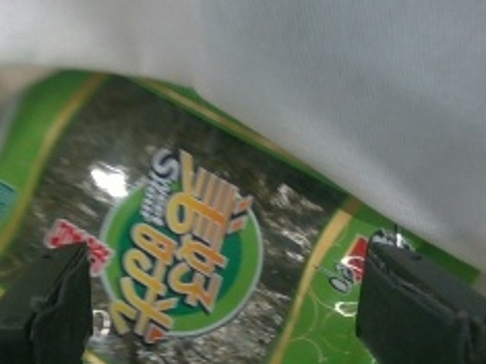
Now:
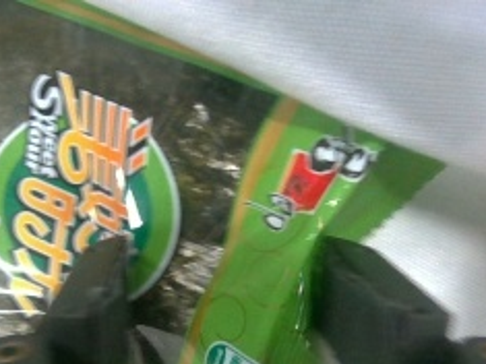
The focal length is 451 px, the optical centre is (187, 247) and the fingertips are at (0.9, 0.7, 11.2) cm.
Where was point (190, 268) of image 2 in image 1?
[265, 310]
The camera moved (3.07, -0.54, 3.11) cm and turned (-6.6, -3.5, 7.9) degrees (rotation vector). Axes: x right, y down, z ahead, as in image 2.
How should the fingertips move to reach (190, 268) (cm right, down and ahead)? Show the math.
Match in image 1: (265, 310)
Lens distortion: small
Corrected for the turn = (265, 310) rotated by (6.6, 3.5, -7.9) degrees = (297, 245)
Shift in x = 297 - 190 = 107 px
Pixels from centre = 297 - 187 = 110 px
Depth = (focal length × move right - pixels from centre × move ahead) / shift = (451 × 3.07 - 110 × 3.11) / 107 = (1384.57 - 342.1) / 107 = 1042.47 / 107 = 9.7 cm
Right of the camera = (x - centre x) × depth / focal length = (190 - 187) × 9.7 / 451 = 0.1 cm
Down from the camera = (y - centre y) × depth / focal length = (268 - 247) × 9.7 / 451 = 0.5 cm
From the fingertips = (right, down, depth) - fingertips = (0.1, 0.5, 9.7) - (0.9, 0.7, 11.2) = (-0.8, -0.2, -1.5) cm
Between the fingers? yes
